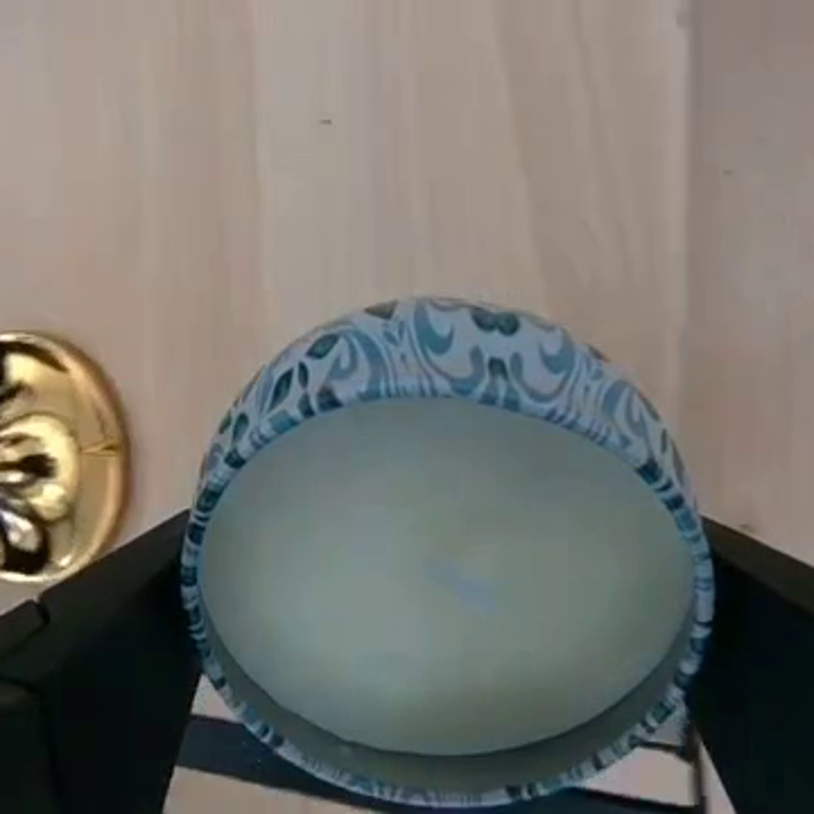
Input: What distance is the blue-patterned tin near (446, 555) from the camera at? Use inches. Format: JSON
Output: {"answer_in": 3.3}
